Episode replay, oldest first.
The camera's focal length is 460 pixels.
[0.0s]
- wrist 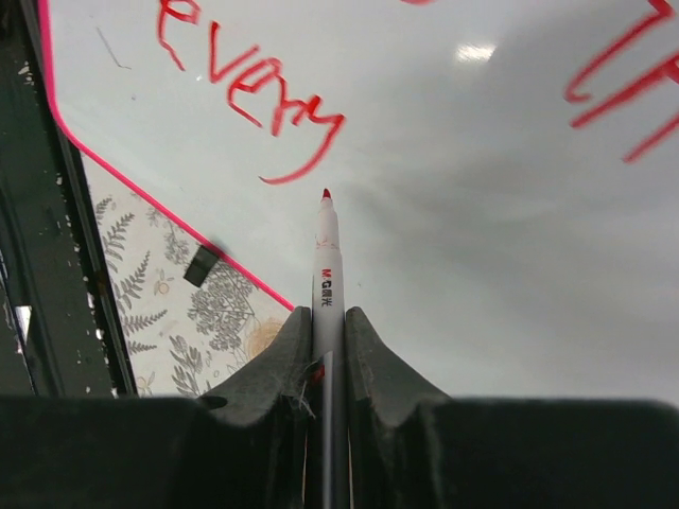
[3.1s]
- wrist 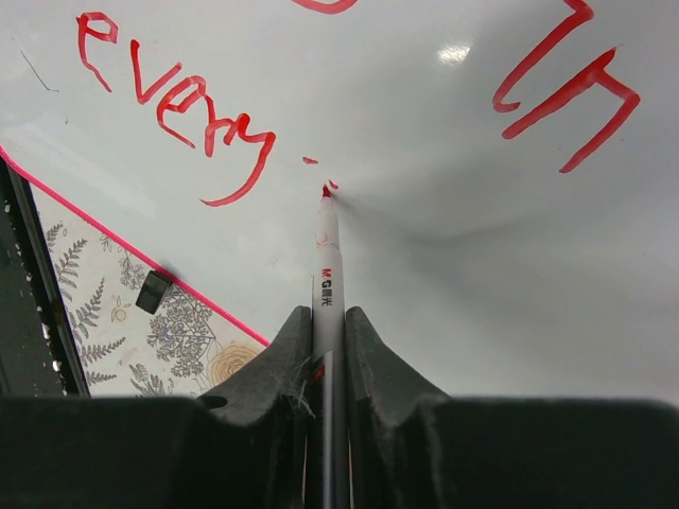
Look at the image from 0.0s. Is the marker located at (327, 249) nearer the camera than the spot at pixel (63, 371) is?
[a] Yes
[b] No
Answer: a
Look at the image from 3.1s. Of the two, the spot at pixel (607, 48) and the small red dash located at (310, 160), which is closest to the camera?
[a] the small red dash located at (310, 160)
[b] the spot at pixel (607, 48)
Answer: b
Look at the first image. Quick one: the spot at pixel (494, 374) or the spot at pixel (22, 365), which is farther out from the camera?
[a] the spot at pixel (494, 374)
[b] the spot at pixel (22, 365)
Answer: b
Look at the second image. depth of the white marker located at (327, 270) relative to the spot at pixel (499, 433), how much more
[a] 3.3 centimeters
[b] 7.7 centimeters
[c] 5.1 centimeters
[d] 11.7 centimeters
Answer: d
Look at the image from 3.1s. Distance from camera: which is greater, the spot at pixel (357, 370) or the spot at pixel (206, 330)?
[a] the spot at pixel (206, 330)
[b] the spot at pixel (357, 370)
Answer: a
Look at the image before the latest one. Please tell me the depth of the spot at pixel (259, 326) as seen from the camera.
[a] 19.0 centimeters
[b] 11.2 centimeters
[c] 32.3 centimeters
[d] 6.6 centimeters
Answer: c
